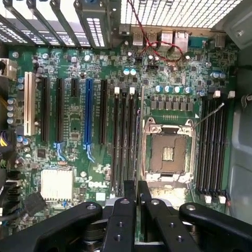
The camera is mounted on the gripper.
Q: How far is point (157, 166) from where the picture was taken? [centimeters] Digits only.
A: 29.7
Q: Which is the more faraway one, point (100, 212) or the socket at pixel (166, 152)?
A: socket at pixel (166, 152)
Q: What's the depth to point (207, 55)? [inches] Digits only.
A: 11.5
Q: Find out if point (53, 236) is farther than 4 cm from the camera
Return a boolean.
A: True
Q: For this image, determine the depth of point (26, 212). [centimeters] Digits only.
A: 23.9
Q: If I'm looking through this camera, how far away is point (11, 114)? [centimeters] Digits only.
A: 27.7
